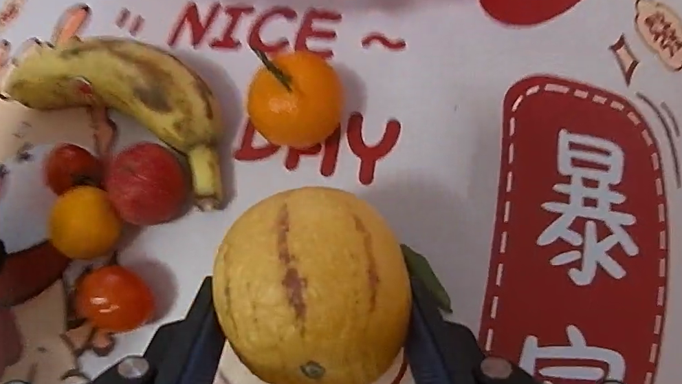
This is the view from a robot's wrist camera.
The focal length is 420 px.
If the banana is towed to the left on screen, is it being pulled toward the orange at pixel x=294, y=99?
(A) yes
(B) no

(B)

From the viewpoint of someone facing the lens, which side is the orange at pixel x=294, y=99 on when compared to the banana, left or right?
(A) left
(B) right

(A)

